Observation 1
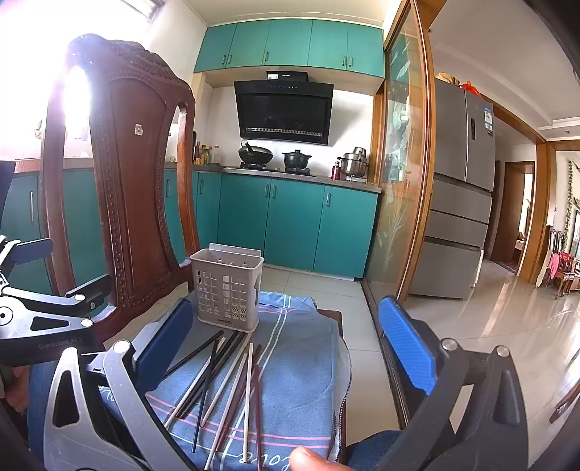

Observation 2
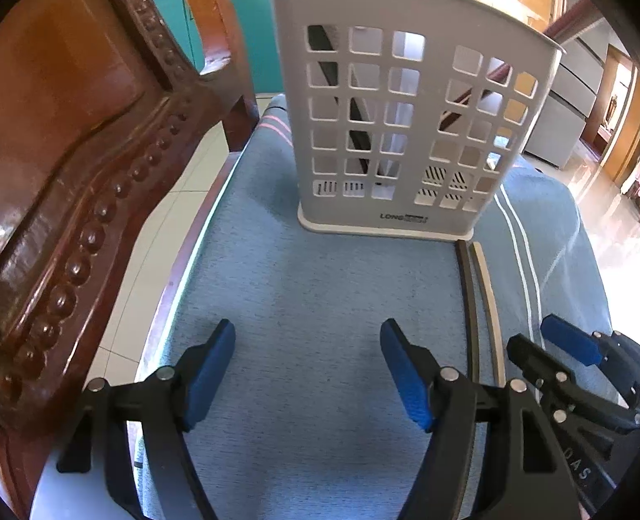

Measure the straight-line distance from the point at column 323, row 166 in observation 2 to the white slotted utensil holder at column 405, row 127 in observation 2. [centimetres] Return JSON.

{"answer_cm": 5}

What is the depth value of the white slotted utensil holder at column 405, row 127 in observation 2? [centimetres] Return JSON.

{"answer_cm": 11}

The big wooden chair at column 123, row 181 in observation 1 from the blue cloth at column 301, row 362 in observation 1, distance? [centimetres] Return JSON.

{"answer_cm": 46}

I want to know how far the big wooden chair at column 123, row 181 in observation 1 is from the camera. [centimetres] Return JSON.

{"answer_cm": 31}

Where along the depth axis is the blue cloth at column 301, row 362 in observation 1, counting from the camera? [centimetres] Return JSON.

{"answer_cm": 36}

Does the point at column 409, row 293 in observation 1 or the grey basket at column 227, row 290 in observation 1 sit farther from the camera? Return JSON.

{"answer": "point at column 409, row 293 in observation 1"}

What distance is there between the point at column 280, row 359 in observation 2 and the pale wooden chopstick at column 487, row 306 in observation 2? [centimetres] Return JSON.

{"answer_cm": 13}

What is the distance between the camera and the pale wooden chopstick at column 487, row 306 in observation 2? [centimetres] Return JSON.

{"answer_cm": 14}

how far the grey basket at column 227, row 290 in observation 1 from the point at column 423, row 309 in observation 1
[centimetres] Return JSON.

{"answer_cm": 156}

